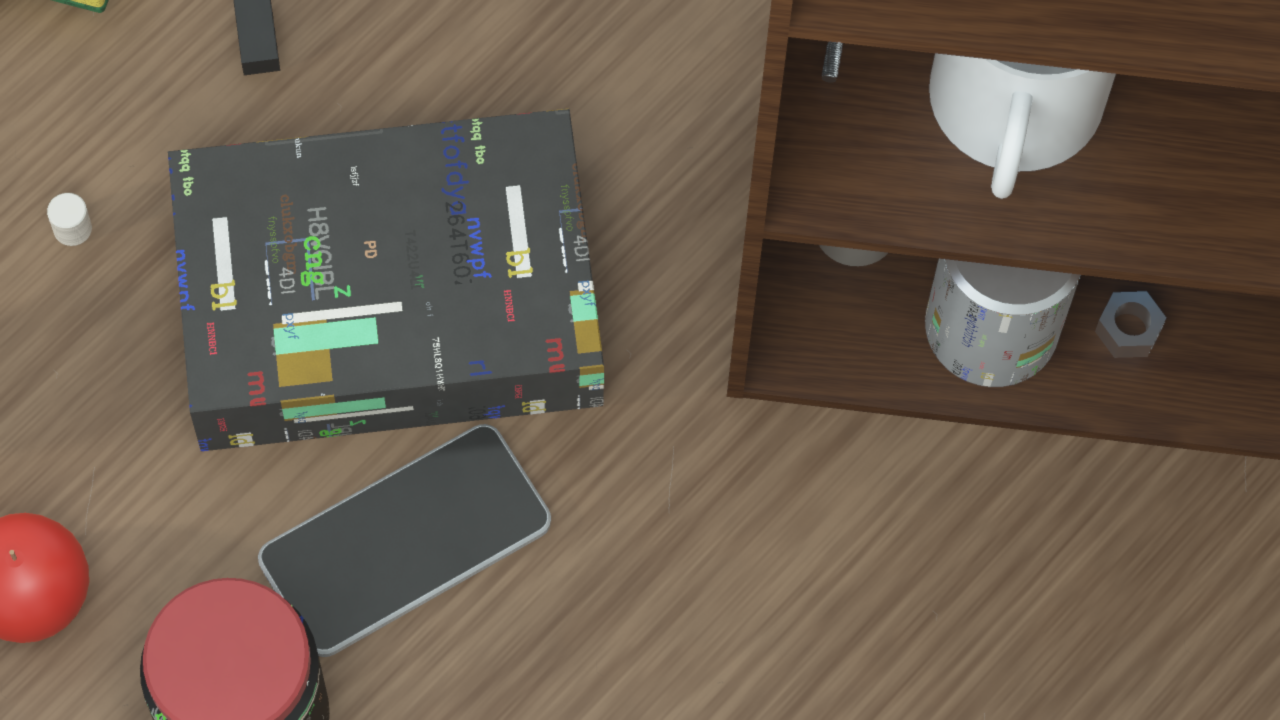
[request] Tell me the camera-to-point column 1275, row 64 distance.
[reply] about 1.49 m
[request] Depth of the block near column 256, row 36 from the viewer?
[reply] about 1.96 m
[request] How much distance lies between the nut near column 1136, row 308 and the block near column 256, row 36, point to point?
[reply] about 0.52 m
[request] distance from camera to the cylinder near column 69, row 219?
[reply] about 1.91 m
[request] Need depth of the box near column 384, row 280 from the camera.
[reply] about 1.86 m
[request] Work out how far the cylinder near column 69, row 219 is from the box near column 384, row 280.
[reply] about 0.19 m
